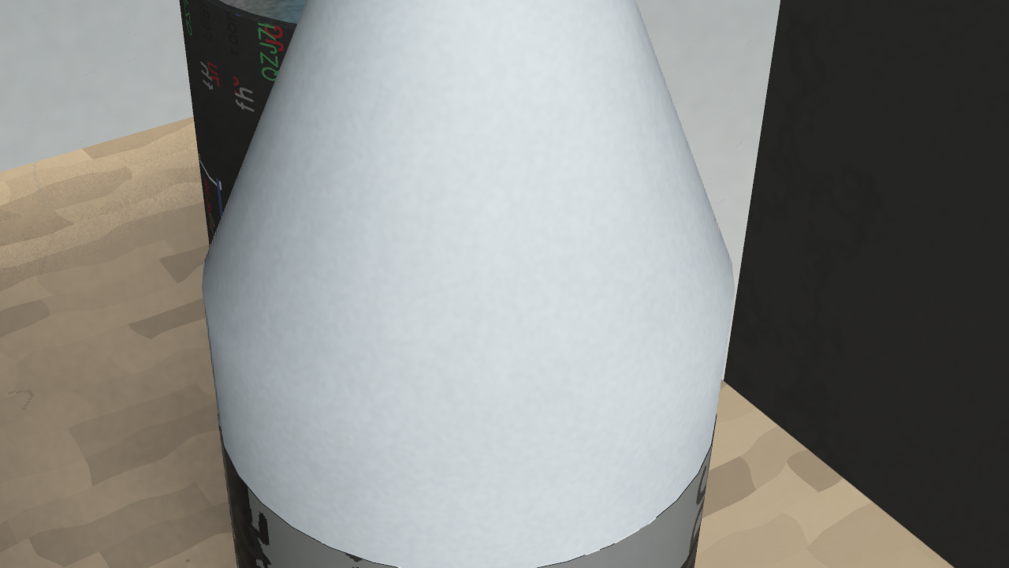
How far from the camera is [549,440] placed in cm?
12.8

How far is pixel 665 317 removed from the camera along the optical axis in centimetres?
13.2

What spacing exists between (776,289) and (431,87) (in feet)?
1.70

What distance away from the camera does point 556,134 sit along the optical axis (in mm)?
122

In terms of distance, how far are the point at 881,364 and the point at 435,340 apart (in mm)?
485

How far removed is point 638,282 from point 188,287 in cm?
23.7

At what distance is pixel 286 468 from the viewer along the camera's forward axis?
136 millimetres

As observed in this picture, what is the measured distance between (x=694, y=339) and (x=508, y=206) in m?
0.03

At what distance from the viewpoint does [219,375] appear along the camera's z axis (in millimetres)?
142

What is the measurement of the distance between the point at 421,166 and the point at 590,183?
0.59 inches

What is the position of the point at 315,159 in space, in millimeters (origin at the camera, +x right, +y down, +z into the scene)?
(-17, -11, 125)

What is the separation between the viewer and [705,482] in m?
0.15

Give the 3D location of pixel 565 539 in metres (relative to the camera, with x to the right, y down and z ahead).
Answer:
(0.006, 0.025, 0.136)

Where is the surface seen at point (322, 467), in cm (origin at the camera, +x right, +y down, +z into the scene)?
(-1.7, 1.7, 13.3)

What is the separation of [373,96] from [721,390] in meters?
0.21

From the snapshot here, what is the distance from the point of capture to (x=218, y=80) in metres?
0.22

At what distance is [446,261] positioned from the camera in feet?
0.40

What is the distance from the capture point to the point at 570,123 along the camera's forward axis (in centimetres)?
12.2
